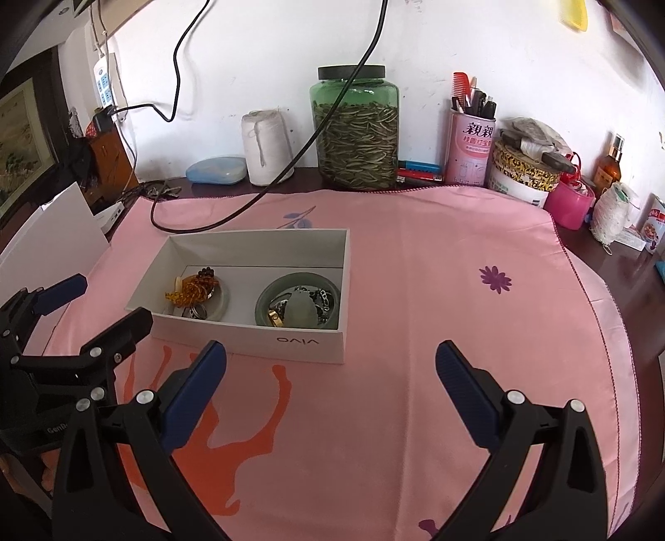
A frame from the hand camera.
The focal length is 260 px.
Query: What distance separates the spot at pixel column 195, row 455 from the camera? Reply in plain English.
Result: The distance from the camera to the spot at pixel column 195, row 455 is 5 inches.
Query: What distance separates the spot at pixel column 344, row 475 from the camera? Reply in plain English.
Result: The distance from the camera to the spot at pixel column 344, row 475 is 5 inches.
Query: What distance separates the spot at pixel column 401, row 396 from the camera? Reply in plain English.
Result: The distance from the camera to the spot at pixel column 401, row 396 is 6 inches.
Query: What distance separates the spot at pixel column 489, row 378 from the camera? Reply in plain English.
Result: The distance from the camera to the spot at pixel column 489, row 378 is 3 inches.
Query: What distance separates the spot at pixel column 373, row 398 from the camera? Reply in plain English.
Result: The distance from the camera to the spot at pixel column 373, row 398 is 6 inches.
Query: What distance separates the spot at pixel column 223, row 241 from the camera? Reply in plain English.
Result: The distance from the camera to the spot at pixel column 223, row 241 is 9 inches.
